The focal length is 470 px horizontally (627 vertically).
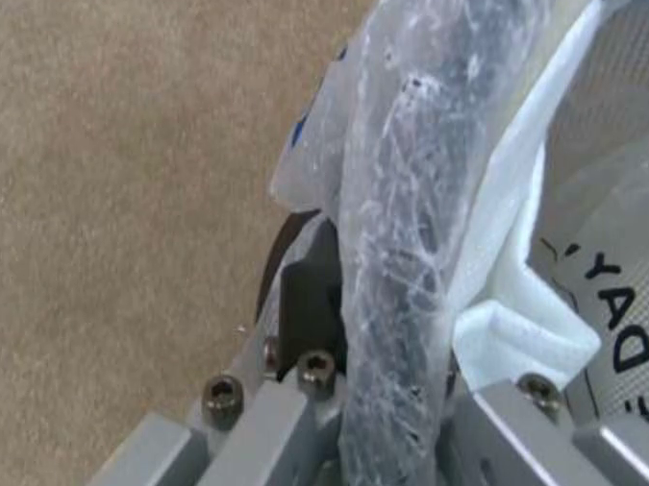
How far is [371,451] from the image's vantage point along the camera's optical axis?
0.307ft

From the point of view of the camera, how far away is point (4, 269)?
352 mm

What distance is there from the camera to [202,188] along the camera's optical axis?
0.401m

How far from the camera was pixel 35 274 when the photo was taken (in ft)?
1.169

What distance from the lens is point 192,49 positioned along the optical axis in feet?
1.401

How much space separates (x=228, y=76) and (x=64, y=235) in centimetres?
17.6

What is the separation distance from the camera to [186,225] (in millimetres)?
392

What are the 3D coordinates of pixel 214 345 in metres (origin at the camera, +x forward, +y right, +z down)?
(0.376, -0.089, 0.063)

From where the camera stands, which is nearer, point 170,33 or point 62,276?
point 62,276

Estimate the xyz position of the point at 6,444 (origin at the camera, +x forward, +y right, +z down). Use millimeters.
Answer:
(327, -234, 111)

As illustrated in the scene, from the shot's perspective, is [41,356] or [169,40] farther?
[169,40]

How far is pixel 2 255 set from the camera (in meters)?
0.353

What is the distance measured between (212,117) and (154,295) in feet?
0.426

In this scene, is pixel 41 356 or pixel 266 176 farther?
pixel 266 176

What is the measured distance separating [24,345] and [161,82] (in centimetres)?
19.9

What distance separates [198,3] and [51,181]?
7.12 inches

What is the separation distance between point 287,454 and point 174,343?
0.312 m

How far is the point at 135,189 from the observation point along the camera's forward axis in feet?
1.274

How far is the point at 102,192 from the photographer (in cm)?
38.2

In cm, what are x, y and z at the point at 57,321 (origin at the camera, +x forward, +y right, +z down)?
(35.3, -20.9, 4.6)

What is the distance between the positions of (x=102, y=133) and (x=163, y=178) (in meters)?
0.060
